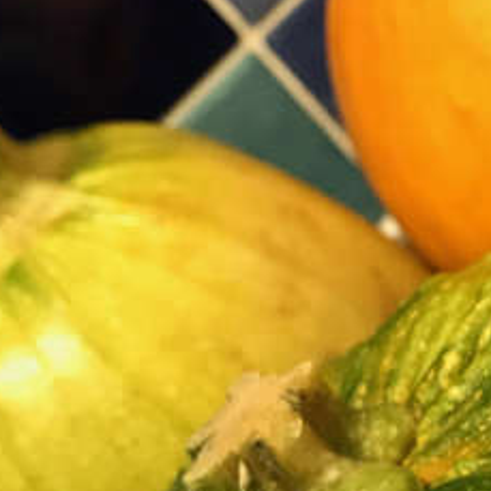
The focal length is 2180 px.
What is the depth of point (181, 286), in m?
0.626
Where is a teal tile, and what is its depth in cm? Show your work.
Pixel: (277, 134)
Opposite edges: (211, 86), (382, 209)
Apparent span = sqrt((382 - 211)^2 + (209 - 86)^2) = 211 px
Real span: about 7.7 cm
Depth = focal length * real span / apparent span = 2180 * 7.7 / 211 = 79.6 cm
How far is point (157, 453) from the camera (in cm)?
61.8
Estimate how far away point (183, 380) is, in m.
0.619
